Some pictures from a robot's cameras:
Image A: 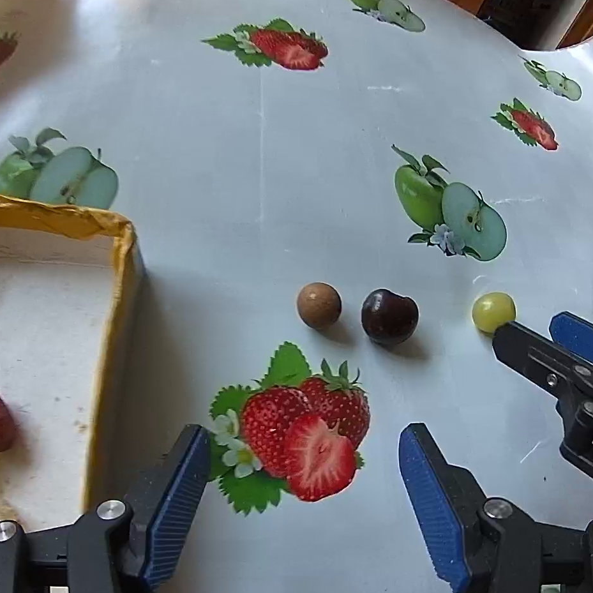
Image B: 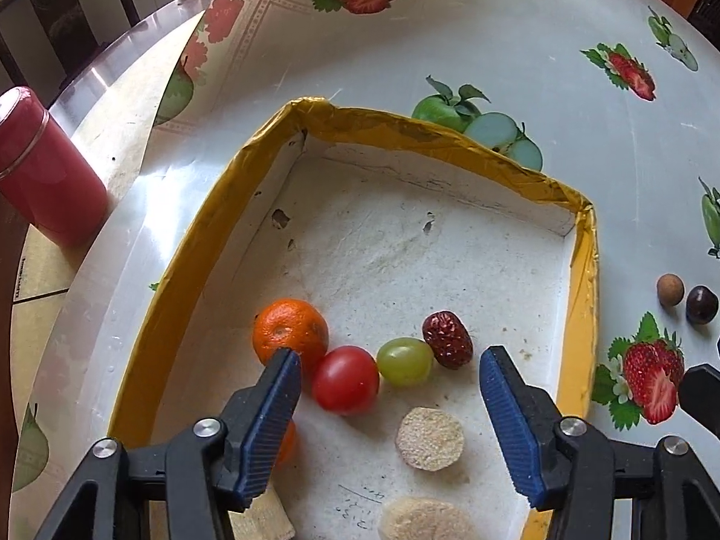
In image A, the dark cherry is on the right.
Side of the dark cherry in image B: right.
